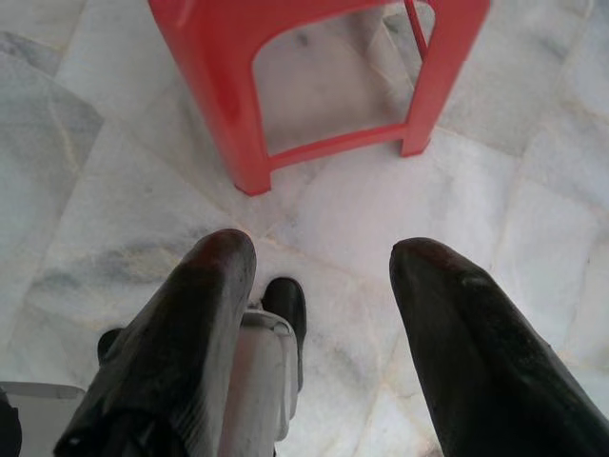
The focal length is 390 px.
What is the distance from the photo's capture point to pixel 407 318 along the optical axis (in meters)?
0.093

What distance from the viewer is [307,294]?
2.124 ft

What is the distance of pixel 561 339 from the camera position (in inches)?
24.93

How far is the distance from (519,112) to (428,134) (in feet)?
0.715

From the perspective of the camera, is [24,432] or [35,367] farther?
[35,367]

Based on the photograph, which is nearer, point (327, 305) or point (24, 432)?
point (24, 432)

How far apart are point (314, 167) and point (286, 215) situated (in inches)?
3.80

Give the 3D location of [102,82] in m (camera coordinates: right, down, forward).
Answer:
(-0.365, -0.261, 0.693)

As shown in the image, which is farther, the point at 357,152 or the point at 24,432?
the point at 357,152

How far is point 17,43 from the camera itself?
70.9cm

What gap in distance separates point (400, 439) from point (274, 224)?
0.411m

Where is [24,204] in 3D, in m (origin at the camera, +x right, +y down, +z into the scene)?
(-0.498, -0.038, 0.681)

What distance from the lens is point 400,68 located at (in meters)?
0.667

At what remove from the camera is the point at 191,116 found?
0.678 metres

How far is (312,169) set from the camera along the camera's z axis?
25.97 inches

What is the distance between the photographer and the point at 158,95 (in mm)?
685

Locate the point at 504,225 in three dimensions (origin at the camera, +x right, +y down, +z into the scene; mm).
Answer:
(344, 0, 644)

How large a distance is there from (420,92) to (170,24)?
29.3 cm

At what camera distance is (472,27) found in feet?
1.079

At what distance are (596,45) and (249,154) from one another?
2.141 ft

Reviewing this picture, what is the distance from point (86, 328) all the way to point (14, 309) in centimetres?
13.3
